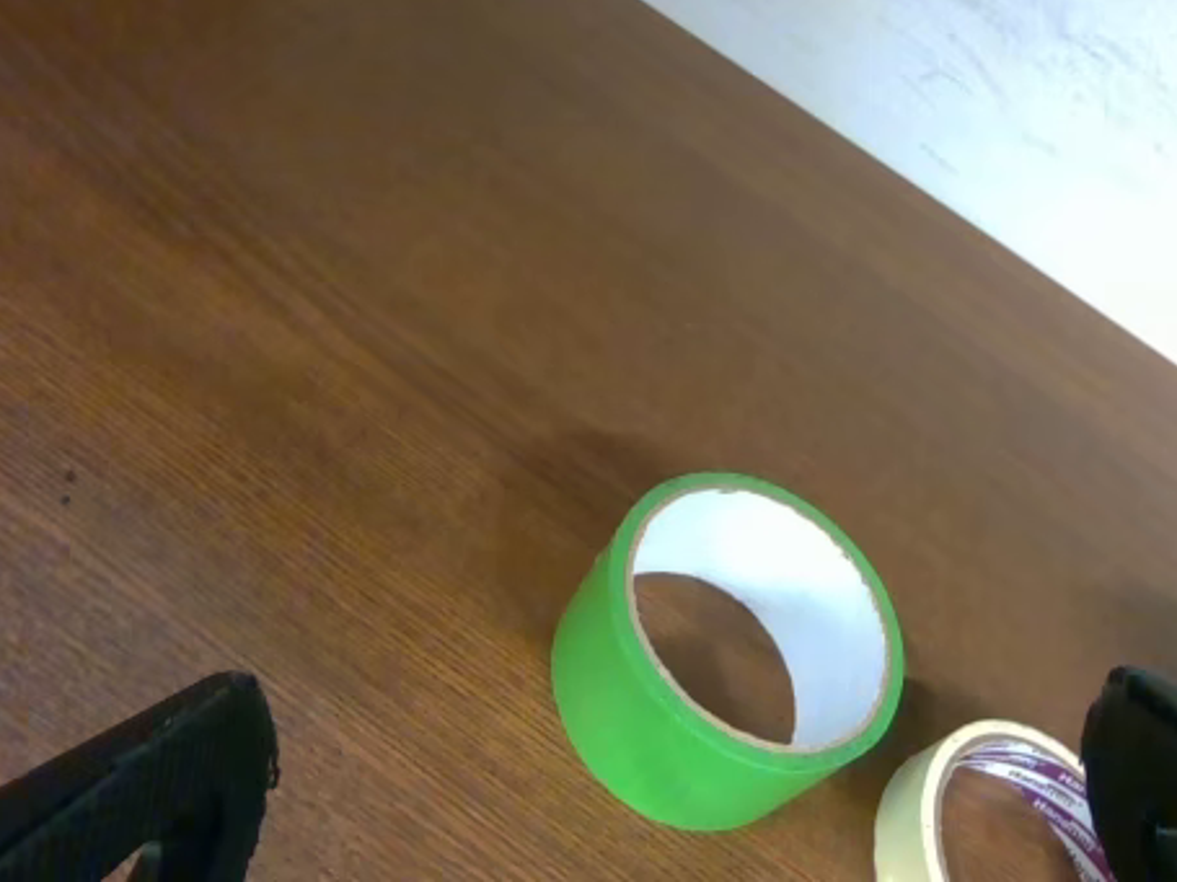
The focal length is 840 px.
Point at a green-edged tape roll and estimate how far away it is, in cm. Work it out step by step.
Position in the image: (717, 528)
Edges: (601, 778), (842, 537)
Apparent size = √((842 − 601)² + (778 − 537)²) = 341 px
Real size ≈ 9.6 cm
Depth = focal length × real size ÷ apparent size = 840 × 9.6 ÷ 341 = 23.6 cm
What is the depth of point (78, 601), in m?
0.200
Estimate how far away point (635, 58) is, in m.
0.535
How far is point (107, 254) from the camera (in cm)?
26.7
